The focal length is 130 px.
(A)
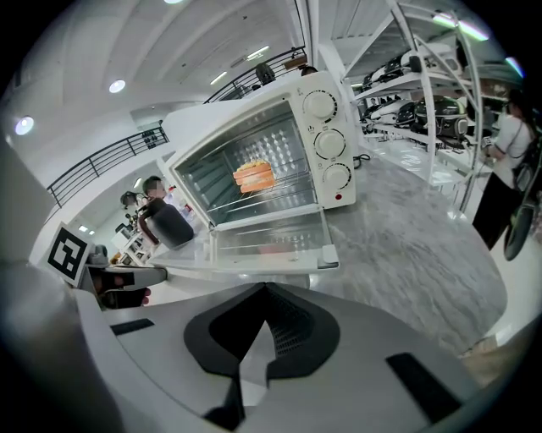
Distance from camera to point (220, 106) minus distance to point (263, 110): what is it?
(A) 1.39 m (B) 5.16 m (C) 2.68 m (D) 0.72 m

(C) 2.68 m

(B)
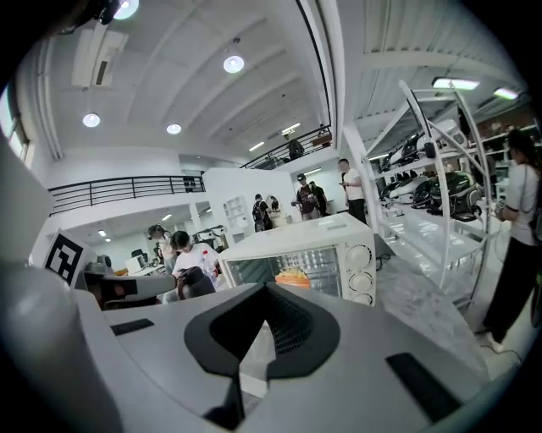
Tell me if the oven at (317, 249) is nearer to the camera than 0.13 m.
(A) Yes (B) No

(B) No

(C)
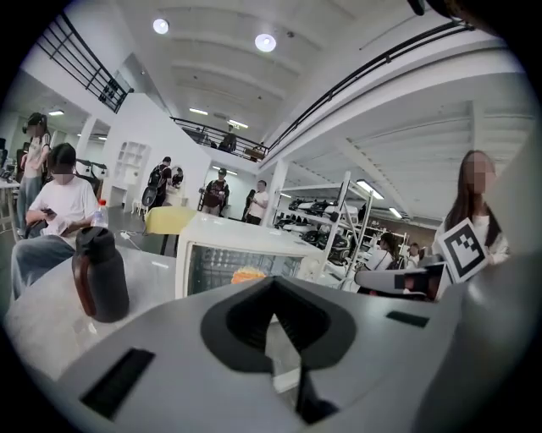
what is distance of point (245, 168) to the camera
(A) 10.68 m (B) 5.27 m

(B) 5.27 m

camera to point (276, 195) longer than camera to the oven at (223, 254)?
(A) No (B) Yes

(B) Yes

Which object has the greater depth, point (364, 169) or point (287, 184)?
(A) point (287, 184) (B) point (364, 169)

(A) point (287, 184)

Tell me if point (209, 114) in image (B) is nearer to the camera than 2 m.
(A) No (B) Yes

(A) No

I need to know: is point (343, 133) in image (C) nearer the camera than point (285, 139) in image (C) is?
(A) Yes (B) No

(A) Yes

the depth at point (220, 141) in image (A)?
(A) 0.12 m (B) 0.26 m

(B) 0.26 m

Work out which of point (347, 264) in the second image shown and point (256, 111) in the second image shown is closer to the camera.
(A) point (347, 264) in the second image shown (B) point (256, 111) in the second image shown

(A) point (347, 264) in the second image shown

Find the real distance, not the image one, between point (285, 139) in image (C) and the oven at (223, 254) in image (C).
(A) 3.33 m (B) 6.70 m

(A) 3.33 m

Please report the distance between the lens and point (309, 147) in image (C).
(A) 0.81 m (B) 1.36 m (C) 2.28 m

(C) 2.28 m

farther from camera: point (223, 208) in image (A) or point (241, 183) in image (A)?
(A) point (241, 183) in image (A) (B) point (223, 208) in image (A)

(B) point (223, 208) in image (A)

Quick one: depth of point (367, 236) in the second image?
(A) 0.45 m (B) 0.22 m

(B) 0.22 m

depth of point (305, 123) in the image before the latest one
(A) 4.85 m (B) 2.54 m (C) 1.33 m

(A) 4.85 m

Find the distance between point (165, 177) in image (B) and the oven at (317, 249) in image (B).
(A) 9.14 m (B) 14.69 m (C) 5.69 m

(C) 5.69 m

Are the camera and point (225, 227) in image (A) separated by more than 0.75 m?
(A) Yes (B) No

(B) No

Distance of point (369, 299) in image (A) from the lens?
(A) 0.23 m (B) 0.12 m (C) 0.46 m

(B) 0.12 m

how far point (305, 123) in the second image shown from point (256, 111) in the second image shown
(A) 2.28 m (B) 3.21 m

(A) 2.28 m

